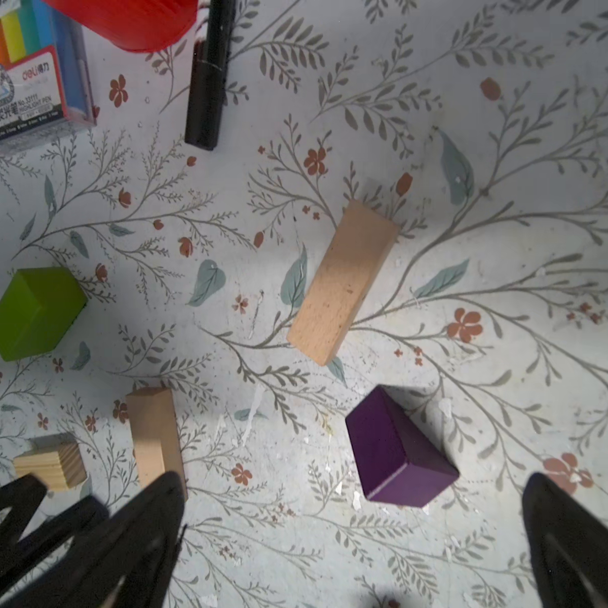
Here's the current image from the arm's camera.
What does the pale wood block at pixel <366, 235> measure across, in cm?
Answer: Looks like 2.6 cm.
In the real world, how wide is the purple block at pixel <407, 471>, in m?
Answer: About 0.035 m across.
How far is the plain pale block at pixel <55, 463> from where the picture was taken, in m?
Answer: Around 0.255 m.
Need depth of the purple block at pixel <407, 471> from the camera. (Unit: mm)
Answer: About 150 mm.
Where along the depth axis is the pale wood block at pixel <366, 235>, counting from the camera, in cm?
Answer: About 15.6 cm.
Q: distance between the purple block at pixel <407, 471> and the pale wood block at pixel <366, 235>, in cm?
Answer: Approximately 10.0 cm.
